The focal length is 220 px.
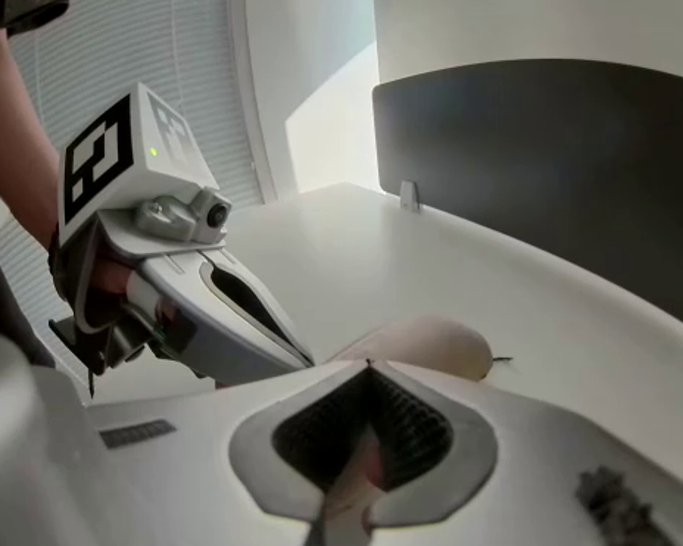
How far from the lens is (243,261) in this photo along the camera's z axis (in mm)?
377

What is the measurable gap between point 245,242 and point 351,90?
56.3cm

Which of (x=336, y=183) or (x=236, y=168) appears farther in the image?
(x=336, y=183)

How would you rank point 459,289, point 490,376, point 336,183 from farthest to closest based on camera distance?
point 336,183
point 459,289
point 490,376

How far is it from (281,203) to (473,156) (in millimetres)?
509

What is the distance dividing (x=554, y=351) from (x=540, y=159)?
216mm

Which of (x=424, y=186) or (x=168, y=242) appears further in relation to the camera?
(x=424, y=186)

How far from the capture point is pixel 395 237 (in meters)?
0.359

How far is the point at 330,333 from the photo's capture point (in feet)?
0.742

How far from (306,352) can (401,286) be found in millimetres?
162

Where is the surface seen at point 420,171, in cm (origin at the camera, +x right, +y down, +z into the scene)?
(14.5, -19.0, 37.0)

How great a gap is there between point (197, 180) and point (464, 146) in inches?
13.15

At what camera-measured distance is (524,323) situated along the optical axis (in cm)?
18.1

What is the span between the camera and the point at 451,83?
0.744ft

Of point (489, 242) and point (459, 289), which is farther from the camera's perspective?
point (489, 242)

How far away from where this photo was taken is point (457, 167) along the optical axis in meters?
0.295

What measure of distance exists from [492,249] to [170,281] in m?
0.358

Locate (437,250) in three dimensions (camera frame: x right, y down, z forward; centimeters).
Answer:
(14.3, -3.1, 30.8)

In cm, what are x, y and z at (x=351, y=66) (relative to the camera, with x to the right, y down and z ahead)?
(1.1, -63.2, 51.9)

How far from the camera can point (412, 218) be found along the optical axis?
1.315 feet

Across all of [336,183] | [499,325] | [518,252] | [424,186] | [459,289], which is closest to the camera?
[499,325]

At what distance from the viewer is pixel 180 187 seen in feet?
0.363

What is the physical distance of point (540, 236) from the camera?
22.2 centimetres
